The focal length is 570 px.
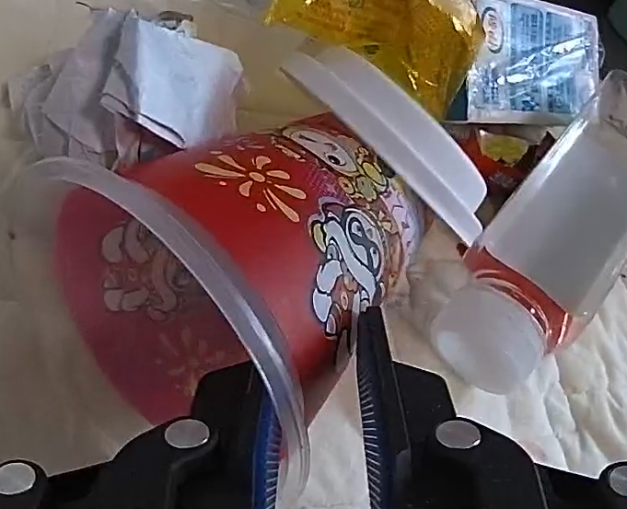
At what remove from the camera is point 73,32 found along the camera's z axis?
21.2 centimetres

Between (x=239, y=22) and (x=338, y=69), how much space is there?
11.9 centimetres

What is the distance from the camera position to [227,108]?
0.501 ft

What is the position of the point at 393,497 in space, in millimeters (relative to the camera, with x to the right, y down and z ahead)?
(11, 34, 74)

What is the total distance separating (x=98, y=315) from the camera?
6.22 inches

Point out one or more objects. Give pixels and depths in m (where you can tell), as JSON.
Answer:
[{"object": "red cup", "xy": [245, 267], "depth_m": 0.102}, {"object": "clear bottle", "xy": [576, 230]}, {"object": "crumpled paper", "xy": [125, 83], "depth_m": 0.125}, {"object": "white lid", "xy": [382, 137], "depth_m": 0.158}]

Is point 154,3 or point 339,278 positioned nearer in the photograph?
point 339,278

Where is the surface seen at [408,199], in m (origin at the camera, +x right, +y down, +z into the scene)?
(0.026, -0.015, 0.155)

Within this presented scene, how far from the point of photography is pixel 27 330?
6.04 inches

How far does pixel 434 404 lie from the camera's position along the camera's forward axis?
0.09 meters

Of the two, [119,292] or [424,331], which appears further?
[424,331]

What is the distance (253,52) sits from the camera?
0.25 metres

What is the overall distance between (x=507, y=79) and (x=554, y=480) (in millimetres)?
212

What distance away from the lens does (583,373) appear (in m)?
0.23

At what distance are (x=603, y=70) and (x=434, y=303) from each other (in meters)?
0.34

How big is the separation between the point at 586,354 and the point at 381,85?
0.522 ft

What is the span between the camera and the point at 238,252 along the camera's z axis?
104mm

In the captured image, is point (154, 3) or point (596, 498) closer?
point (596, 498)
